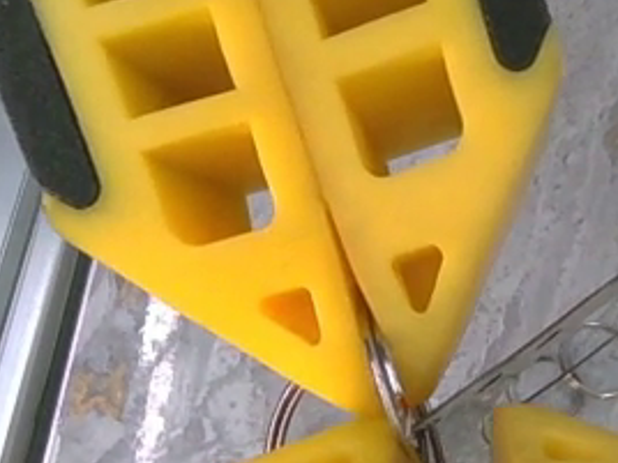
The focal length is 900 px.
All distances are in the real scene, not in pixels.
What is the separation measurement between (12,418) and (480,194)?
0.228 metres

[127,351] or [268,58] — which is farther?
[127,351]

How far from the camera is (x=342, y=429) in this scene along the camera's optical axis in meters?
0.089

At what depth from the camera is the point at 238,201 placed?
10.4cm

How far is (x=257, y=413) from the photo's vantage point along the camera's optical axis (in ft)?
0.887

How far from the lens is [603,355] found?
10.33 inches

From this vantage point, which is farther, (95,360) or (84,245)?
(95,360)

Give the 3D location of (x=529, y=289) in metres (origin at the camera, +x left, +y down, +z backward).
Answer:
(-0.068, 0.018, -0.275)

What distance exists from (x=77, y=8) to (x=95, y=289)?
21.9cm

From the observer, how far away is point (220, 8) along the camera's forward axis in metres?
0.083

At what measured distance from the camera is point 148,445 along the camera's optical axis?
0.271 meters

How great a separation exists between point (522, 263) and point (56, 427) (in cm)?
14.4

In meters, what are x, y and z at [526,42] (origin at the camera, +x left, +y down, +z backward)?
(-0.020, -0.018, -0.082)

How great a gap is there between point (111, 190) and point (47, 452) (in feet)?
0.678

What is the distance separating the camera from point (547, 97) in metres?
0.084

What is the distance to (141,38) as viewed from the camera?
0.086 m

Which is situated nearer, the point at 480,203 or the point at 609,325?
the point at 480,203

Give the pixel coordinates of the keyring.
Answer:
[600, 362]
